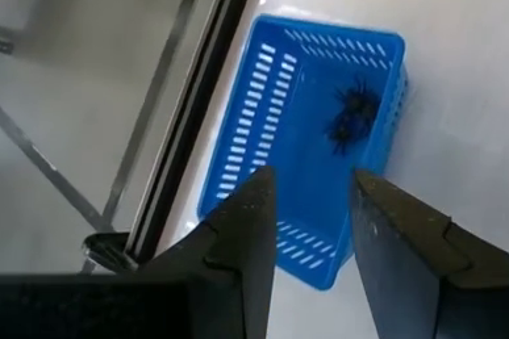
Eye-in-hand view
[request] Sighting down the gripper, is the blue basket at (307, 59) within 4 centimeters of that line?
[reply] Yep
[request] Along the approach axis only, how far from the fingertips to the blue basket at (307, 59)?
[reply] Approx. 22.9 centimeters.
